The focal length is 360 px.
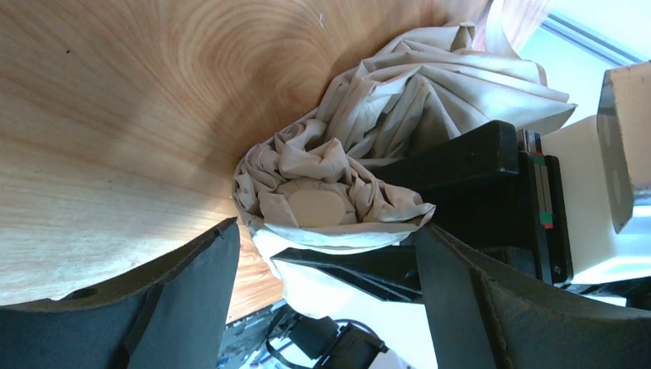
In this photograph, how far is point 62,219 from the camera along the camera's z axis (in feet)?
0.32

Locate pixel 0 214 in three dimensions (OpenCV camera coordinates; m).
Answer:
(-0.076, 0.007, 0.084)

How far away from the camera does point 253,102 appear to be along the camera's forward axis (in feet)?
0.44

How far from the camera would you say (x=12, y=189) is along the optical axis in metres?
0.08

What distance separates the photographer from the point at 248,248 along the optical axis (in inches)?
8.98

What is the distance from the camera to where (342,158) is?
13.4 centimetres

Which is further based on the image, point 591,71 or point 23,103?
point 591,71

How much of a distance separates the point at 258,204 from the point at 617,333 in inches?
4.44

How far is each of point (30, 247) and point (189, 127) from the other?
2.12 inches

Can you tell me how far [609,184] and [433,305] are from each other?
7.1 cm

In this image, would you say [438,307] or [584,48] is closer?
[438,307]

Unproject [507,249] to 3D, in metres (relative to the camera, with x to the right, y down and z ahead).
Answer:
(0.063, 0.023, 0.123)

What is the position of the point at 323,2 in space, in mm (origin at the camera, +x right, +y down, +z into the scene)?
(-1, -66, 128)

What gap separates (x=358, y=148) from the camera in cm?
18.0

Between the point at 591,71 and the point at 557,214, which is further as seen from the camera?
the point at 591,71

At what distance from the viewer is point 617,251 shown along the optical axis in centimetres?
11.4

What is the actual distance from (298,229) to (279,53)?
0.206ft

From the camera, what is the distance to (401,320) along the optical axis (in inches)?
31.47

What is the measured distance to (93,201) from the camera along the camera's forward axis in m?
0.10

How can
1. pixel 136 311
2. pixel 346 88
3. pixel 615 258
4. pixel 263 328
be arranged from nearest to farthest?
pixel 136 311 → pixel 615 258 → pixel 346 88 → pixel 263 328

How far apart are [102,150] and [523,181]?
0.14 meters

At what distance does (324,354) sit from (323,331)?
30 millimetres

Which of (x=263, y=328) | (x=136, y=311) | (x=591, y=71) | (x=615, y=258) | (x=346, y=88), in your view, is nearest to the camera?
(x=136, y=311)
